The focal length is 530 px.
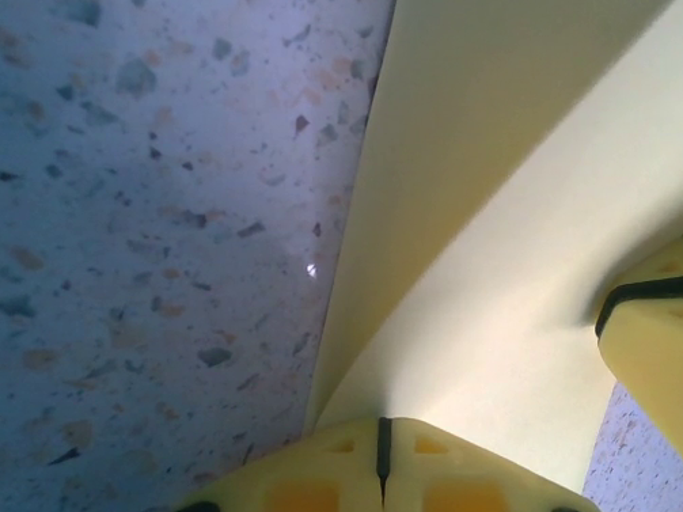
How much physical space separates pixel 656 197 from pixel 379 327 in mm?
76

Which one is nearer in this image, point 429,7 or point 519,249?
point 429,7

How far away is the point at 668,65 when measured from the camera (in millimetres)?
96

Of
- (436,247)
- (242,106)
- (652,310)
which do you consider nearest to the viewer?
(242,106)

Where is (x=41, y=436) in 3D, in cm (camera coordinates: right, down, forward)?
(-3.4, 2.0, 6.2)

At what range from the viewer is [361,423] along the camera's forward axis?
8.6cm

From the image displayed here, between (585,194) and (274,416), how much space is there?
70 millimetres

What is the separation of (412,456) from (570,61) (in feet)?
0.217

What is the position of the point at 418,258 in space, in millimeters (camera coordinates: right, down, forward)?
(12, 0, 82)

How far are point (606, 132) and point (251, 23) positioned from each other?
0.227 ft

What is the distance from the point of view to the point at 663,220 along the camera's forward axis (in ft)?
0.392

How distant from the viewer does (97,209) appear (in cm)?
5.6

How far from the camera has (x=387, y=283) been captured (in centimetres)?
8.0

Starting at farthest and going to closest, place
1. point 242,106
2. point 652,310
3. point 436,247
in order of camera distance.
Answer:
point 652,310
point 436,247
point 242,106

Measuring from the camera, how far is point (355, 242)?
0.075 m

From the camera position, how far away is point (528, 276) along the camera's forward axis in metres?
0.100

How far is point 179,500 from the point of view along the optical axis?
2.99 inches

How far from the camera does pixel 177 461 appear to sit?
0.240 feet

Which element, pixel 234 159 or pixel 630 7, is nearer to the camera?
pixel 234 159

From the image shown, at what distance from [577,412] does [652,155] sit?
0.229ft

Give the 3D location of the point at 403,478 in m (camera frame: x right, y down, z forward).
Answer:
(0.008, 0.029, 0.068)

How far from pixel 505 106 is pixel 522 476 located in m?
0.053

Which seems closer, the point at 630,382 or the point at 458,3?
the point at 458,3
